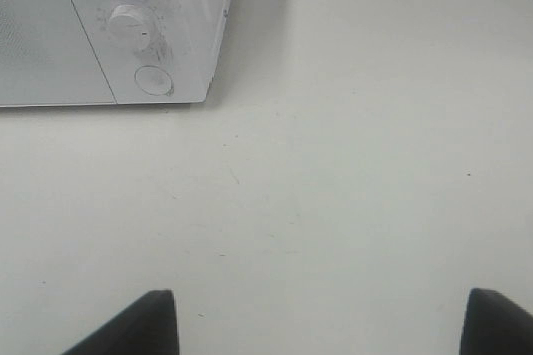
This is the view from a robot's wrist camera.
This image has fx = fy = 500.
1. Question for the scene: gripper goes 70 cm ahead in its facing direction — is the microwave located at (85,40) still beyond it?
no
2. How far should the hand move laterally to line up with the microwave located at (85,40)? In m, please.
0.206 m left
